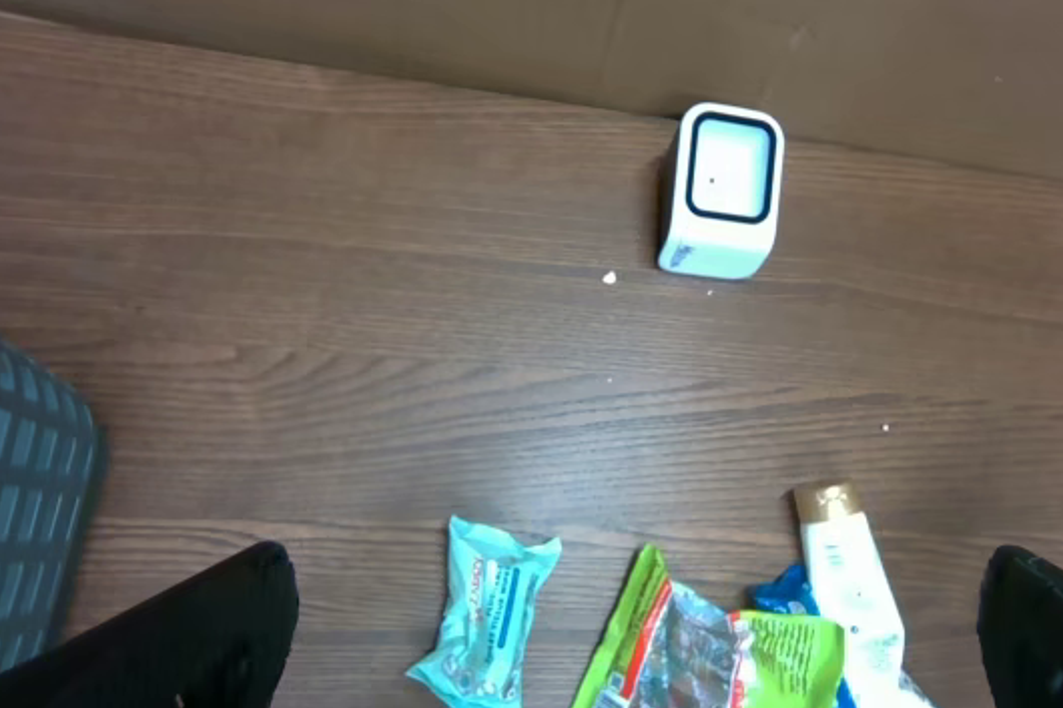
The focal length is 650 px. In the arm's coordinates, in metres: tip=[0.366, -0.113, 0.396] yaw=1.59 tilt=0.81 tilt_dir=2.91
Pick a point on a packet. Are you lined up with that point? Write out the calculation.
Packet: at (470, 670)
Going straight down, the gripper lands at: (488, 568)
Gap right in the picture ≈ -0.007 m
Gap up in the picture ≈ -0.063 m
Picture right, in the arm's axes = (cos(yaw), sin(yaw)) = (cos(1.59), sin(1.59)) = (-0.019, 1.000)
Picture up, in the arm's axes = (-sin(yaw), cos(yaw)) = (-1.000, -0.019)
Move = gap right × picture right + gap up × picture up = -0.007 × (-0.019, 1.000) + (-0.063) × (-1.000, -0.019) = (0.063, -0.006) m
Target = tip + move = (0.366, -0.113) + (0.063, -0.006) = (0.429, -0.119) m
Distance to move = √(0.063² + (-0.006)²) = 0.063 m
Lined up (within 0.02 m)? 0.063 ≥ 0.02, so no
